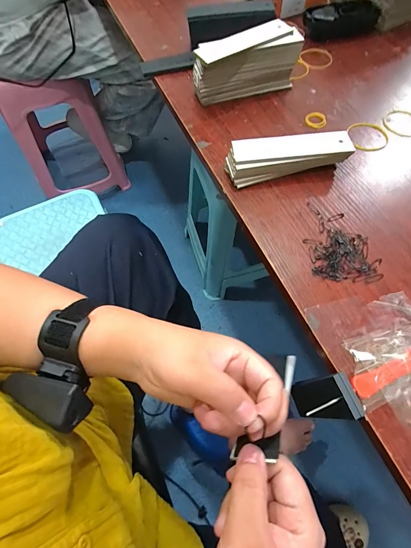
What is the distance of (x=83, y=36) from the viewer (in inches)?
31.49

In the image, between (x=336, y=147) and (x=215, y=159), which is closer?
(x=336, y=147)

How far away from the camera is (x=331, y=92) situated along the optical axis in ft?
1.375

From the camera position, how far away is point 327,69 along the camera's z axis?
0.444 meters

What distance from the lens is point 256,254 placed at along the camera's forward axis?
2.893 ft

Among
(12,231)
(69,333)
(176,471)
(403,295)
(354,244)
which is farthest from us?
(176,471)

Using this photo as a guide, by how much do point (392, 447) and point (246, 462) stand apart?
10.6cm

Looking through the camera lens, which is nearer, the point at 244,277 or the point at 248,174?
the point at 248,174

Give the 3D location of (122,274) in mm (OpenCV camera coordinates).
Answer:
(-107, 0, 397)

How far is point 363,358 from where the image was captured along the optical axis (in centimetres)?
24.2

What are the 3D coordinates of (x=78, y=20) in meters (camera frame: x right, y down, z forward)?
(-0.325, -0.648, 0.784)

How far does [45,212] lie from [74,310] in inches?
20.44

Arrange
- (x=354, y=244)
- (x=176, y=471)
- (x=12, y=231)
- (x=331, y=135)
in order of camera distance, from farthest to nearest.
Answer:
(x=176, y=471) > (x=12, y=231) > (x=331, y=135) > (x=354, y=244)

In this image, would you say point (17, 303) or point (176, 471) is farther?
point (176, 471)

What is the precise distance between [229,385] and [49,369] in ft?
0.512

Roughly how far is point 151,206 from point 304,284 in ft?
3.604

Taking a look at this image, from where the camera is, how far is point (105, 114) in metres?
1.089

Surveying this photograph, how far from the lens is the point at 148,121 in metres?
1.128

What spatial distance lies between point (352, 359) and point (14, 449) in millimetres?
246

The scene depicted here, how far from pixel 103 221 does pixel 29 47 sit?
695 mm

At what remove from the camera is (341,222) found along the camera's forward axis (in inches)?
12.24

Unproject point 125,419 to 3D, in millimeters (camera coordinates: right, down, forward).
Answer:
(-98, 177, 374)

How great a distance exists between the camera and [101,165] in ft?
4.517
